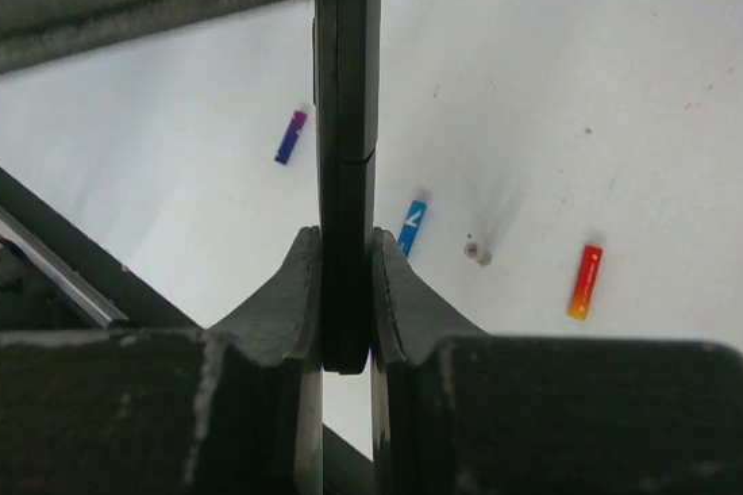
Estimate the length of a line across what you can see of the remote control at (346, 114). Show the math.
True size ≈ 1.2 cm
Endpoints: (318, 114), (377, 114)
Size in the image = 377 - 318 = 59 px
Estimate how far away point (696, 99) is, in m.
0.311
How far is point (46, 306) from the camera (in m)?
0.439
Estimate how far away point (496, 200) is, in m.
0.342
